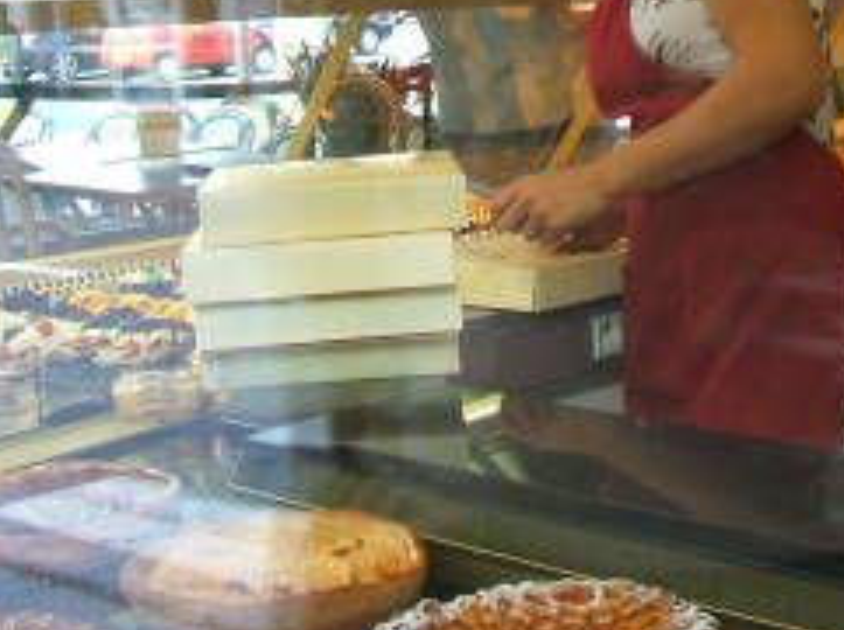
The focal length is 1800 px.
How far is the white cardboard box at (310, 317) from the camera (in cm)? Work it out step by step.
Edges: (194, 331), (461, 310)
Physical size ≈ 20.4 cm
Size in the image = √((461 - 194)² + (331 - 310)²) = 268 px
Depth = focal length · physical size / size in the image = 1800 · 20.4 / 268 = 137.0 cm
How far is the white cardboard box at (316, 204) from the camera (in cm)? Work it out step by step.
Edges: (197, 207), (468, 189)
Physical size ≈ 20.3 cm
Size in the image = √((468 - 197)² + (207 - 189)²) = 272 px
Depth = focal length · physical size / size in the image = 1800 · 20.3 / 272 = 134.3 cm
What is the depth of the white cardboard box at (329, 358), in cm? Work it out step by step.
Edges: (202, 376), (458, 353)
Physical size ≈ 19.9 cm
Size in the image = √((458 - 202)² + (376 - 353)²) = 257 px
Depth = focal length · physical size / size in the image = 1800 · 19.9 / 257 = 139.4 cm
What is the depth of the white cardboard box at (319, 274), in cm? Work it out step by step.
Edges: (181, 274), (456, 263)
Physical size ≈ 20.5 cm
Size in the image = √((456 - 181)² + (274 - 263)²) = 275 px
Depth = focal length · physical size / size in the image = 1800 · 20.5 / 275 = 134.2 cm
